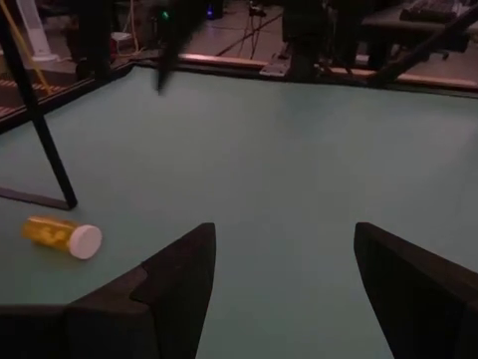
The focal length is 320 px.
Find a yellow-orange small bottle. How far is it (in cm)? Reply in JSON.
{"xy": [71, 237], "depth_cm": 24.9}
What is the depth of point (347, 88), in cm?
60.9
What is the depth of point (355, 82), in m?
0.612
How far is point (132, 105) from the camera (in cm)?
53.1
